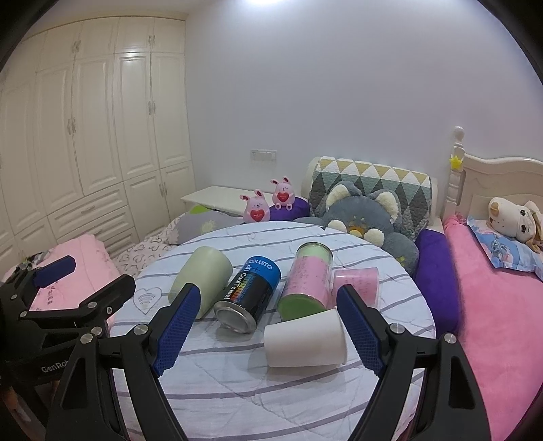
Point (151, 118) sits 1.5 metres from the camera.
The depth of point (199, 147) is 1.8 metres.
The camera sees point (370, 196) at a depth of 0.9 metres.
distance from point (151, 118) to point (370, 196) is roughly 1.9 metres
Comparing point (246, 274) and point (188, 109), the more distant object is point (188, 109).
